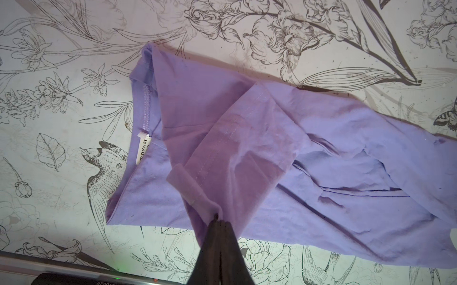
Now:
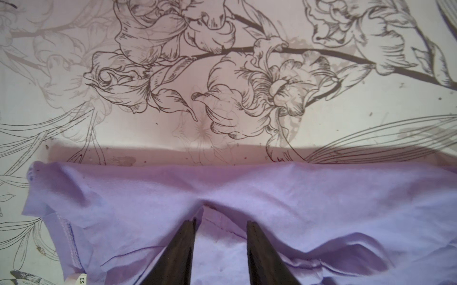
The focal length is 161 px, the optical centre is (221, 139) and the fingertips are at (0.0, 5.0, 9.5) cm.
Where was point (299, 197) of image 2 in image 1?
[296, 104]
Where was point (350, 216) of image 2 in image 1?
[321, 115]
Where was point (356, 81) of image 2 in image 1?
[326, 42]
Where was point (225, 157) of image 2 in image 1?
[257, 74]
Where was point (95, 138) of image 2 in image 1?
[183, 50]
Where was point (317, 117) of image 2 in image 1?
[307, 58]
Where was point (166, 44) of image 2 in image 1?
[233, 3]
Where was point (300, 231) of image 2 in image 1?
[298, 120]
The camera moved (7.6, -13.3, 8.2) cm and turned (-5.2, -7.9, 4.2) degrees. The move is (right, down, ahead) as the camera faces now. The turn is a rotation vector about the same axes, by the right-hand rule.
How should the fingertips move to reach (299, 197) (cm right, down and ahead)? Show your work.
Match in image 1: (296, 104)
Lens distortion: small
Without the rotation = (296, 104) rotated by (5.2, 7.9, -4.2) degrees = (324, 78)
Disparity in y = 78 - 197 = -119 px
Pixels from centre = 78 - 139 = -61 px
Depth = (focal length * move down - pixels from centre * move ahead) / disparity = (161 * (-13.3) - (-61) * 8.2) / (-119) = (-2141.3 - (-500.2)) / (-119) = -1641.1 / (-119) = 13.8 cm
Right of the camera ≈ 6.8 cm
Down from the camera ≈ 4.6 cm
From the fingertips = (right, down, depth) - fingertips = (6.8, 4.6, 13.8) - (0.0, 5.0, 9.5) = (6.8, -0.4, 4.3) cm
Between the fingers? no
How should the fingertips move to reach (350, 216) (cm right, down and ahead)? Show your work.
Match in image 1: (321, 115)
Lens distortion: small
Without the rotation = (321, 115) rotated by (5.2, 7.9, -4.2) degrees = (355, 87)
Disparity in y = 87 - 216 = -129 px
Pixels from centre = 87 - 139 = -52 px
Depth = (focal length * move down - pixels from centre * move ahead) / disparity = (161 * (-13.3) - (-52) * 8.2) / (-129) = (-2141.3 - (-426.4)) / (-129) = -1714.9 / (-129) = 13.3 cm
Right of the camera ≈ 10.8 cm
Down from the camera ≈ 5.9 cm
From the fingertips = (right, down, depth) - fingertips = (10.8, 5.9, 13.3) - (0.0, 5.0, 9.5) = (10.8, 0.9, 3.8) cm
Between the fingers? no
